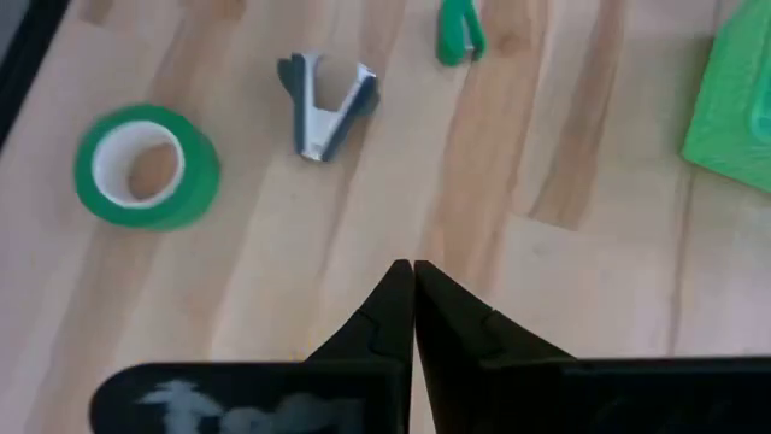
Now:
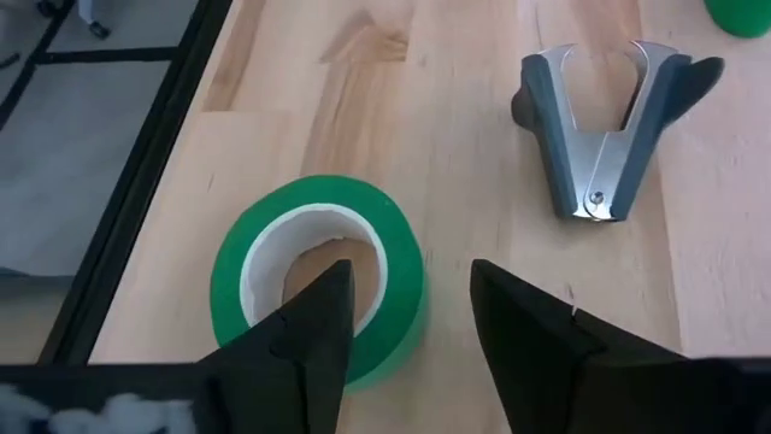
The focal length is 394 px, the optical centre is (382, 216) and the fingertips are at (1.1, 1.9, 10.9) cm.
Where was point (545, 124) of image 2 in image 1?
[299, 98]
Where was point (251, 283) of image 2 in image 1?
[100, 167]
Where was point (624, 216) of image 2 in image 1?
[328, 160]
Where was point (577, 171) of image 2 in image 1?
[311, 130]
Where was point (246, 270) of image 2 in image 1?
[95, 158]
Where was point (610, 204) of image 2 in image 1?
[321, 153]
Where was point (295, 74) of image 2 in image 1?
[158, 9]
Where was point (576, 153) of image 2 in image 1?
[312, 119]
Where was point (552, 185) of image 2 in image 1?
[297, 134]
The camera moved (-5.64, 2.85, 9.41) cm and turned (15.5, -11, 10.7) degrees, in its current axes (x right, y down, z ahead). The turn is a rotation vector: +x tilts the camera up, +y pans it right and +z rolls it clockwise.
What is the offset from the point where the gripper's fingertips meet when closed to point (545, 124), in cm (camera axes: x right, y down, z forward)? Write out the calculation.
Match in image 1: (299, 98)
Lens distortion: small
Without the rotation = (299, 98) rotated by (-15.5, 11, -10.7) degrees = (368, 218)
Parallax in x = 368 - 545 = -177 px
Pixels from centre = 368 - 382 = -14 px
Depth = (focal length * move right - pixels from centre * move ahead) / parallax = (394 * (-5.64) - (-14) * 9.41) / (-177) = (-2222.16 - (-131.74)) / (-177) = -2090.42 / (-177) = 11.8 cm
Right of the camera = (x - centre x) * depth / focal length = (545 - 382) * 11.8 / 394 = 4.9 cm
Down from the camera = (y - centre y) * depth / focal length = (124 - 216) * 11.8 / 394 = -2.8 cm
Offset = (right, down, depth) - fingertips = (4.9, -2.8, 11.8) - (1.1, 1.9, 10.9) = (3.8, -4.7, 0.9) cm
Between the fingers? no
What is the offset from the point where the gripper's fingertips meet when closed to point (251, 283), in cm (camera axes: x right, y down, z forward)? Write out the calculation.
Match in image 1: (100, 167)
Lens distortion: too large to triangulate
Estimated depth ~ 10.2 cm
Right of the camera = (x - centre x) * depth / focal length = (251 - 382) * 10.2 / 394 = -3.4 cm
Down from the camera = (y - centre y) * depth / focal length = (283 - 216) * 10.2 / 394 = 1.7 cm
Offset = (right, down, depth) - fingertips = (-3.4, 1.7, 10.2) - (1.1, 1.9, 10.9) = (-4.5, -0.2, -0.7) cm
Between the fingers? maybe
